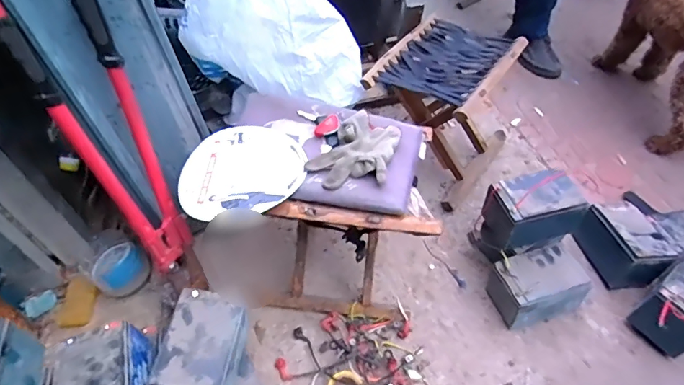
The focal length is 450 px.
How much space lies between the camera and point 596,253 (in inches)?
37.09

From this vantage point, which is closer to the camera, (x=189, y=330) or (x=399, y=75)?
(x=189, y=330)

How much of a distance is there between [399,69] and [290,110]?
280 mm

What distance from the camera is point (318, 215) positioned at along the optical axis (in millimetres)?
709

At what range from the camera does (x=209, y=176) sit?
72.8cm

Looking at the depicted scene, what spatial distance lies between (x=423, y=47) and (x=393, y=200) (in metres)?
0.502

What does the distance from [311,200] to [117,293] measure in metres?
0.484

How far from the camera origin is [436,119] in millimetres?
1033

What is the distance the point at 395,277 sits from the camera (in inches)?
38.32

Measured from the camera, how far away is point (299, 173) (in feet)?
2.392

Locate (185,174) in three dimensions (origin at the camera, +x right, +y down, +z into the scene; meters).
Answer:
(-0.256, -0.030, 0.741)

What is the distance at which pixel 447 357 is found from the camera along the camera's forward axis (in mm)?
850

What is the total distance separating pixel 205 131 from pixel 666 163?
1.154 metres

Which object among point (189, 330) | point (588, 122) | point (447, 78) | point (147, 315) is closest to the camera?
point (189, 330)

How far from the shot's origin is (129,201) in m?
0.694

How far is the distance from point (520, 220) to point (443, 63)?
406 mm

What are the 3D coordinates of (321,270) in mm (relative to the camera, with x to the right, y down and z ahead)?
(-45, 168, 972)

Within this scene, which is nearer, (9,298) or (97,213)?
(9,298)

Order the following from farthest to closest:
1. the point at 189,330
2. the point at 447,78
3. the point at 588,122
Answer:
the point at 588,122
the point at 447,78
the point at 189,330

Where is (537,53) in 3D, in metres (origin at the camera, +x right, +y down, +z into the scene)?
(0.656, -0.466, 1.521)

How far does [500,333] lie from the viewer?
87.5cm

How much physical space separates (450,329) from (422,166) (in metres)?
0.411

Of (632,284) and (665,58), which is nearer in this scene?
(632,284)
